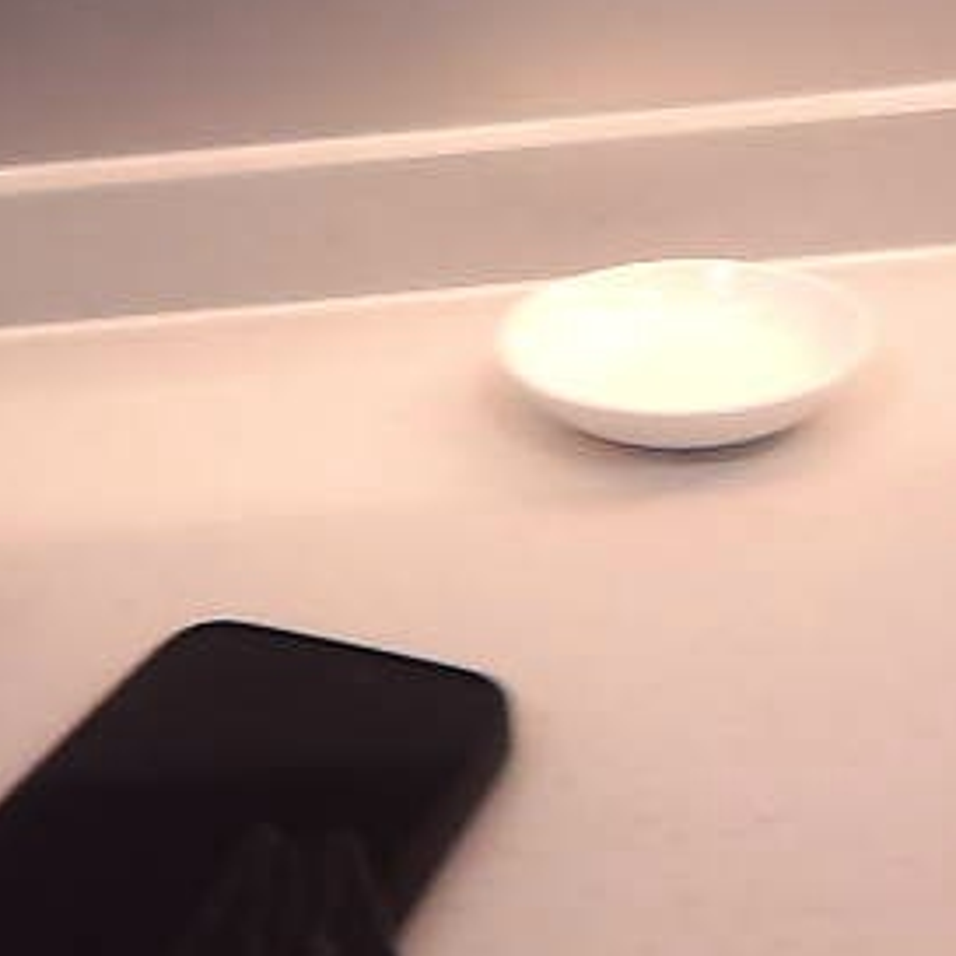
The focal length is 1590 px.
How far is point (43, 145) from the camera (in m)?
0.533
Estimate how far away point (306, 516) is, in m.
0.403
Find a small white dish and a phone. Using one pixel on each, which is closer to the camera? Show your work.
Small white dish: at (688, 355), depth ≈ 45.9 cm
Phone: at (159, 856), depth ≈ 27.6 cm
Comparison: 27.6 < 45.9
Answer: phone
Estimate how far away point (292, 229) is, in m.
0.528
